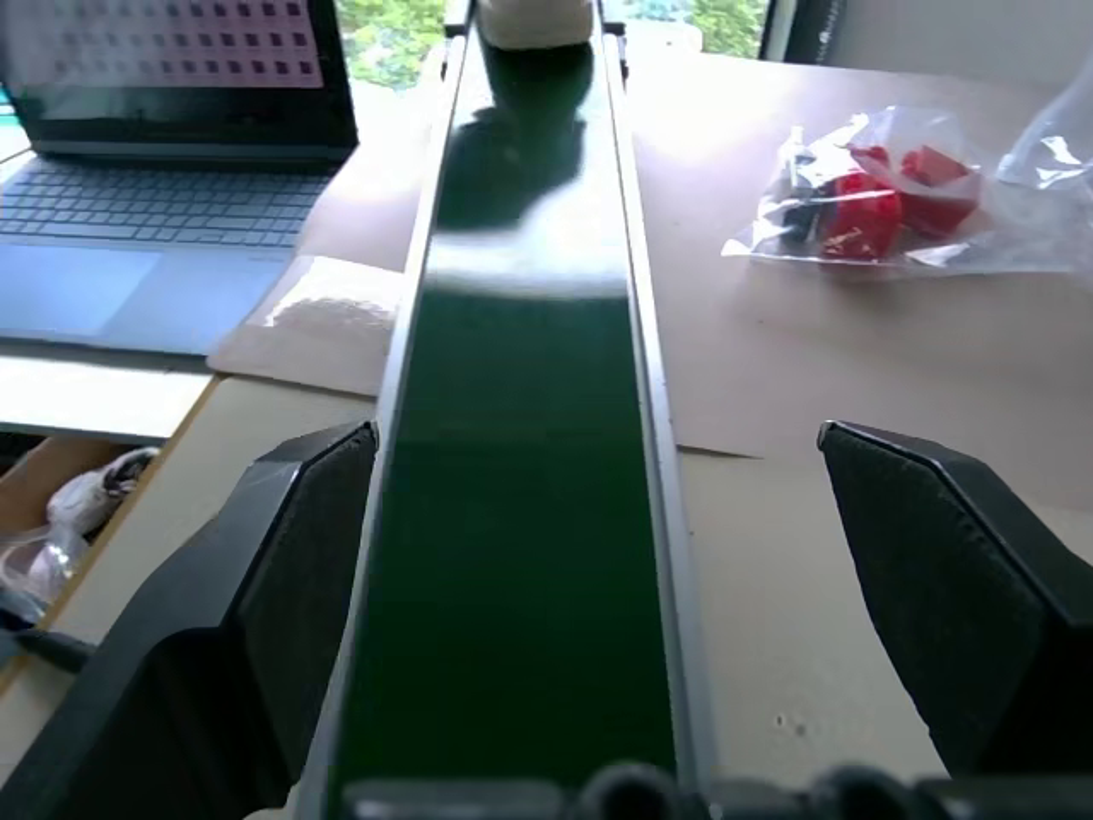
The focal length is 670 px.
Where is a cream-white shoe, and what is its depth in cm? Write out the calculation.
Position in the image: (514, 24)
Endpoints: (480, 24), (591, 24)
Size in the image = 591 - 480 = 111 px
True size: about 6.2 cm
Depth = focal length * true size / size in the image = 670 * 6.2 / 111 = 37.4 cm
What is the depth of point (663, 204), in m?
0.397
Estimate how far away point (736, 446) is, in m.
0.280
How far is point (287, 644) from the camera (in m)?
0.068
